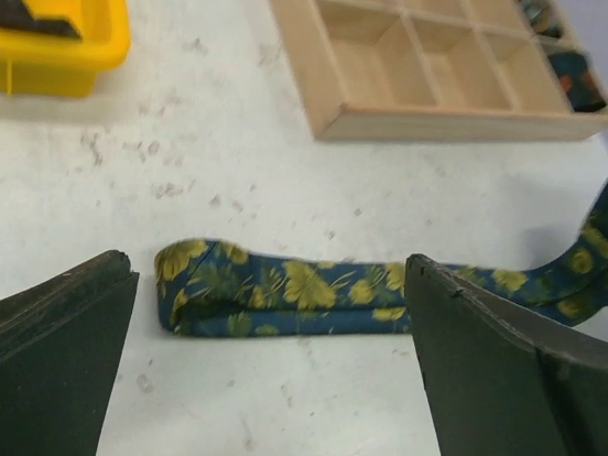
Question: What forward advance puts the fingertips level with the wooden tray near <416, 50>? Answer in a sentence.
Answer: Along where the gripper points, the separation between its tips and the wooden tray near <416, 50> is 31.5 cm.

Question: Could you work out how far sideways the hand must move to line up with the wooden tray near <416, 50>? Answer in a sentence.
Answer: To line the gripper up with the wooden tray near <416, 50>, it needs to move 12.7 cm to the right.

